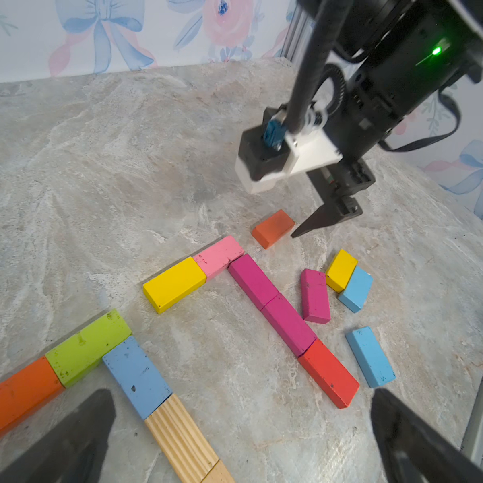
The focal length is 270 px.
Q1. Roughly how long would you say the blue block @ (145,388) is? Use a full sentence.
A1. The longest side of the blue block @ (145,388) is approximately 0.060m.

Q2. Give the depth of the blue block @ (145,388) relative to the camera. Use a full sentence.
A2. The blue block @ (145,388) is at a depth of 0.226m.

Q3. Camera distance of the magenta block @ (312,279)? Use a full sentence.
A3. Along the camera's viewing axis, the magenta block @ (312,279) is 0.339m out.

